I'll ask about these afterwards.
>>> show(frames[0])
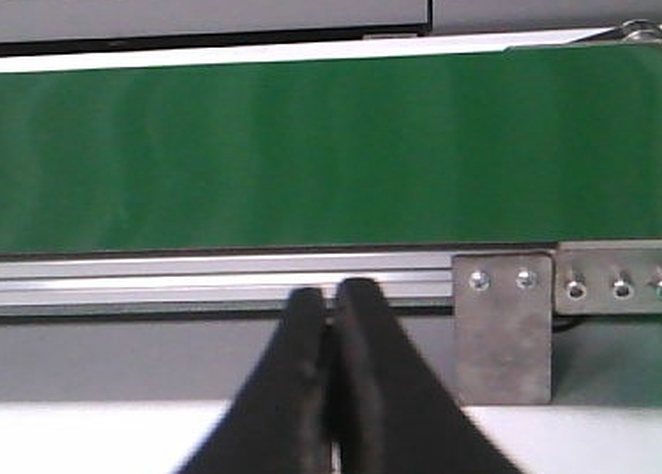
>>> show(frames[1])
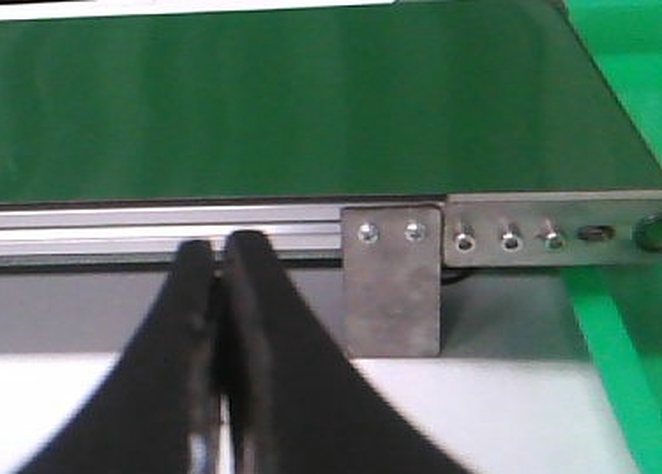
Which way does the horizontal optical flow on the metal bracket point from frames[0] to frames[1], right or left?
left
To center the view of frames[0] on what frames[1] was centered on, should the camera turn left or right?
right
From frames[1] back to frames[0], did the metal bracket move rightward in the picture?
yes
